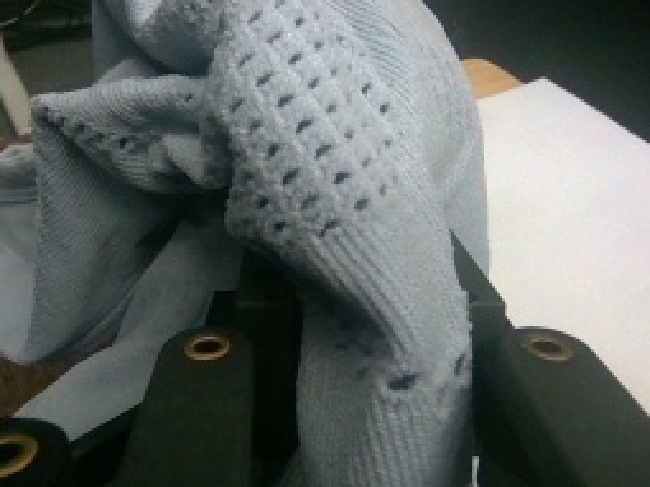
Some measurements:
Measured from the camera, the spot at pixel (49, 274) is 9.9 centimetres away.
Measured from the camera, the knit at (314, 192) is 6.8 centimetres away.
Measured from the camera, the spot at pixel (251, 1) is 7.3 centimetres away.
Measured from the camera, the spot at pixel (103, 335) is 11.6 centimetres away.
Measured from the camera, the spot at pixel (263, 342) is 8.2 centimetres away.
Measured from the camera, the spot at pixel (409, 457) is 6.9 centimetres away.
